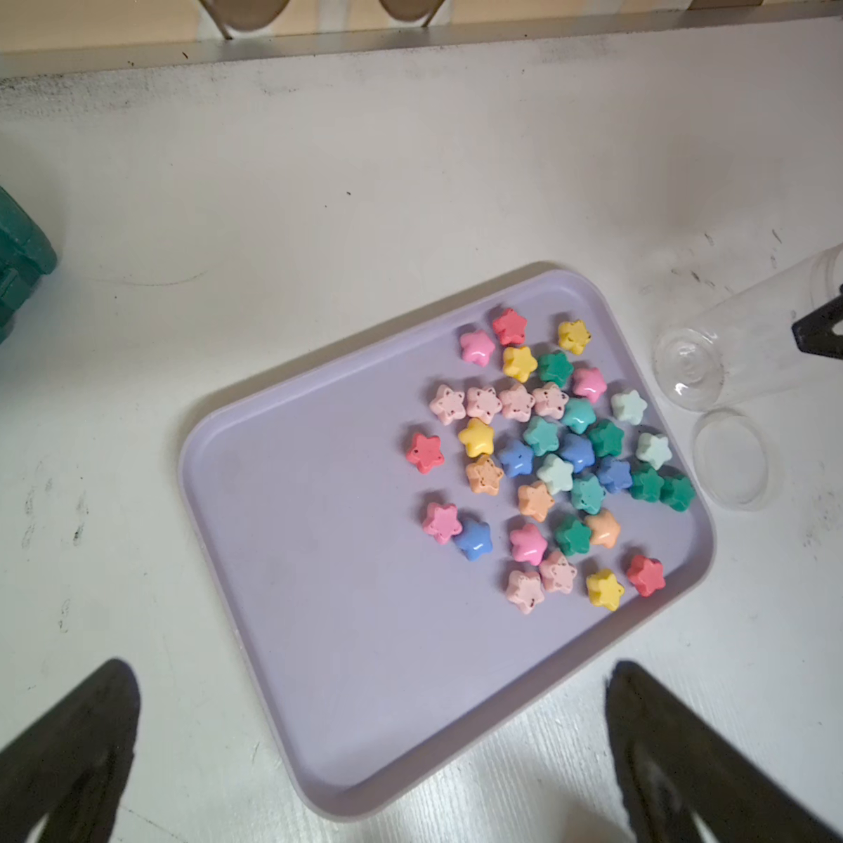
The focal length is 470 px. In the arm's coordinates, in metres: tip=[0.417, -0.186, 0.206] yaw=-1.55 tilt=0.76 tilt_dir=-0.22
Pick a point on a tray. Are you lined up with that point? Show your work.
Tray: pixel (320, 584)
Going straight down, the gripper lands at: (303, 601)
Error right in the picture ~ 0.009 m
Error up in the picture ~ 0.009 m
Picture right, in the arm's axes = (cos(yaw), sin(yaw)) = (cos(-1.55), sin(-1.55)) = (0.021, -1.000)
Picture up, in the arm's axes = (-sin(yaw), cos(yaw)) = (1.000, 0.021)
Move = error right * picture right + error up * picture up = 0.009 * (0.021, -1.000) + 0.009 * (1.000, 0.021) = (0.009, -0.009) m
Goal = tip + move = (0.417, -0.186) + (0.009, -0.009) = (0.426, -0.195) m
Length of the move = sqrt(0.009**2 + (-0.009)**2) = 0.013 m
Lined up (within 0.02 m)? 0.013 < 0.02, so yes
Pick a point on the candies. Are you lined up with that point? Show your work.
Candies: pixel (555, 474)
Going straight down, the gripper lands at: (303, 601)
Error right in the picture ~ 0.156 m
Error up in the picture ~ 0.070 m
Picture right, in the arm's axes = (cos(yaw), sin(yaw)) = (cos(-1.55), sin(-1.55)) = (0.021, -1.000)
Picture up, in the arm's axes = (-sin(yaw), cos(yaw)) = (1.000, 0.021)
Move = error right * picture right + error up * picture up = 0.156 * (0.021, -1.000) + 0.070 * (1.000, 0.021) = (0.073, -0.155) m
Goal = tip + move = (0.417, -0.186) + (0.073, -0.155) = (0.490, -0.341) m
Length of the move = sqrt(0.073**2 + (-0.155)**2) = 0.171 m
Lined up (within 0.02 m)? 0.171 >= 0.02, so no
